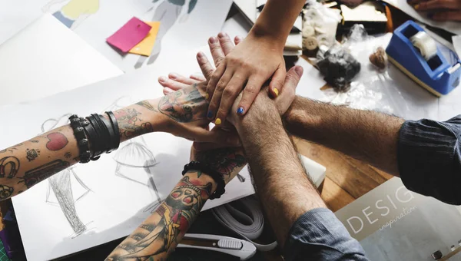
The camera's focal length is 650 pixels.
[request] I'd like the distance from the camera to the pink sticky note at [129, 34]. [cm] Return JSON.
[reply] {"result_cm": 112.4}
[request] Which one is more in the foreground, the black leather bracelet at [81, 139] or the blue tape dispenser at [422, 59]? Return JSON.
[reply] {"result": "black leather bracelet"}
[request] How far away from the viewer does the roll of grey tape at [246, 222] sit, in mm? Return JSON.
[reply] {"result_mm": 963}
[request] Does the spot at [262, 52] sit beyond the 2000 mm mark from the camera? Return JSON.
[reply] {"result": false}
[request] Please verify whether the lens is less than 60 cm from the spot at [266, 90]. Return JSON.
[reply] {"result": false}
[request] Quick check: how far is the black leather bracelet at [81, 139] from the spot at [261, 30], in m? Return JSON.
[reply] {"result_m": 0.319}
